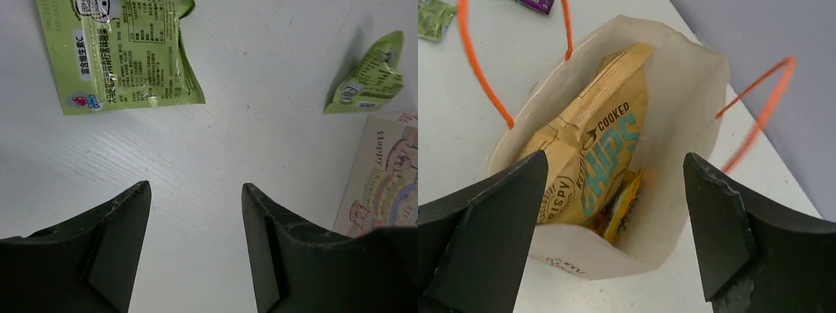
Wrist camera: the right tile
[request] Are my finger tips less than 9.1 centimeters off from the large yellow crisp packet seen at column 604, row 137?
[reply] No.
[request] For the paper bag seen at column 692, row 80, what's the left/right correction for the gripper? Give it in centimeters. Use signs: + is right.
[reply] +7.5
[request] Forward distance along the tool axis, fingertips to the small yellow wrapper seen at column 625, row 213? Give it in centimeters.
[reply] 8.1
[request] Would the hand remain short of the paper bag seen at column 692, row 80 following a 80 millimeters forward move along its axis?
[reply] Yes.
